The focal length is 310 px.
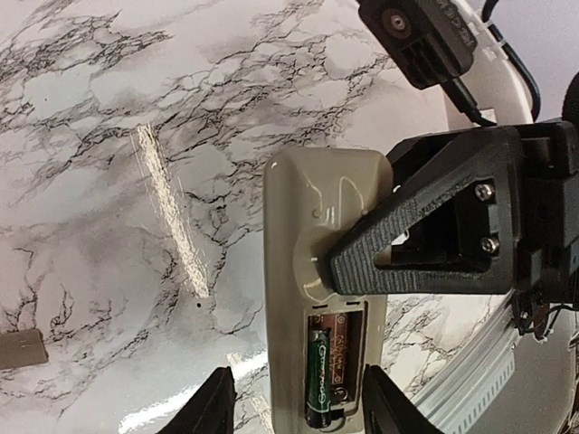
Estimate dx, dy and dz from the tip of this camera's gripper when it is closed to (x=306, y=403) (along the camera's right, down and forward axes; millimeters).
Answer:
(3, 20, 17)

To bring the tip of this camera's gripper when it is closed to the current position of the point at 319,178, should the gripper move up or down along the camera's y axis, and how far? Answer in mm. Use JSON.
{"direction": "up", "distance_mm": 68}

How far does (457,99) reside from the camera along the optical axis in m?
0.116

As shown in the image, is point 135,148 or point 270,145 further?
point 270,145

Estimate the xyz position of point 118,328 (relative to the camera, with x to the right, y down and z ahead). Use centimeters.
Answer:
(-11.4, 6.8, 16.7)

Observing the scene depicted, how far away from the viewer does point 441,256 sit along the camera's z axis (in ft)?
0.412

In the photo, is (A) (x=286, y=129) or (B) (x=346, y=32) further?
(B) (x=346, y=32)

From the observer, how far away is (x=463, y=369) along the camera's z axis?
0.285 meters

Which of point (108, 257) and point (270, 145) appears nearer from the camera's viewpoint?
point (108, 257)

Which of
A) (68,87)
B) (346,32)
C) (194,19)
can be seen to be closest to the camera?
(68,87)

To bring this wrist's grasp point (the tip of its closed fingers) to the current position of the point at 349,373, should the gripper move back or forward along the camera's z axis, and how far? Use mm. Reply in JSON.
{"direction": "forward", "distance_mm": 22}

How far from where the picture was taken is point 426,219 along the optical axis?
13.2cm

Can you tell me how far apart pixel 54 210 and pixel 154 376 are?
5.06 inches

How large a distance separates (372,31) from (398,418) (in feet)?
0.486

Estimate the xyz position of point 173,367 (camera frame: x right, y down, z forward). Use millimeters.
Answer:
(-81, 96, 177)

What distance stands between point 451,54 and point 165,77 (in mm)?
193

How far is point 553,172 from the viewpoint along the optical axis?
0.284 ft

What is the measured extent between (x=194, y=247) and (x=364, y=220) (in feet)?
0.428

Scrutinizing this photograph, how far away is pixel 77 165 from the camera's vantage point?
0.167 meters

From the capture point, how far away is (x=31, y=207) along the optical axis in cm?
15.1

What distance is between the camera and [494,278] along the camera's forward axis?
3.98 inches

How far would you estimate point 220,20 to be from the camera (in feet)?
0.724

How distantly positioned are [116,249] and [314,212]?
14.4 centimetres

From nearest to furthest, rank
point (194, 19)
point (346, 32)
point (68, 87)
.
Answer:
point (68, 87)
point (194, 19)
point (346, 32)

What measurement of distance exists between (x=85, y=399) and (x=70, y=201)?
0.439ft

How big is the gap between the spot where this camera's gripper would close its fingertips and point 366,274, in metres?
0.043

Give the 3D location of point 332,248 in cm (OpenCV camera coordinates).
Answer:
(1.2, 0.8, 10.1)
